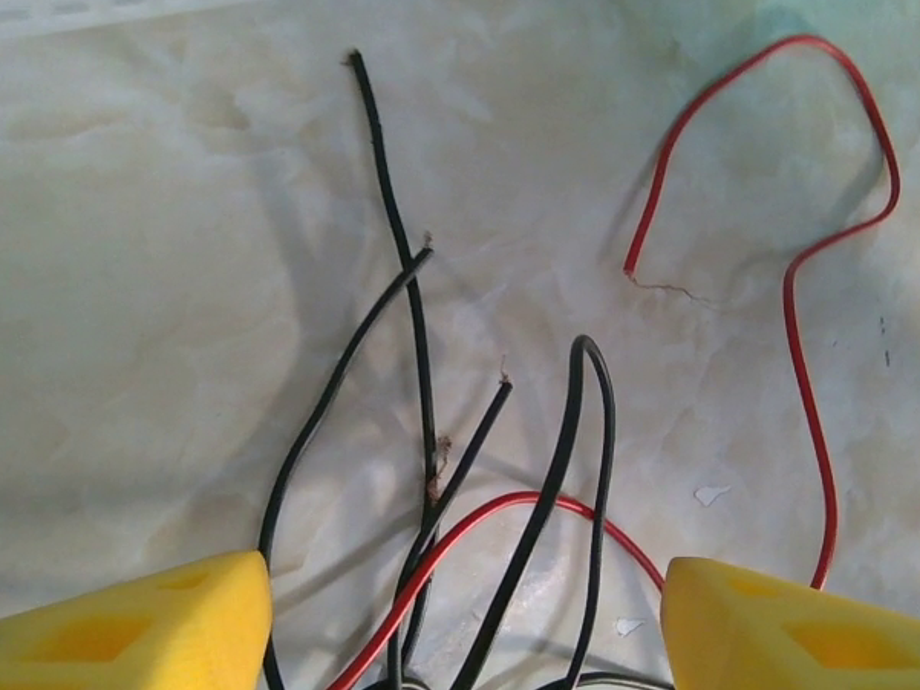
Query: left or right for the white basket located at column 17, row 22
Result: left
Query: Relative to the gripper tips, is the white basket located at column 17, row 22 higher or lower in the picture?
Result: higher
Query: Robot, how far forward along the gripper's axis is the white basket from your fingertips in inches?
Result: 3
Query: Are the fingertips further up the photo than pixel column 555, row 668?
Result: yes
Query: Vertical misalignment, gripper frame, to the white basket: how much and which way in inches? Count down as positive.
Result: -3
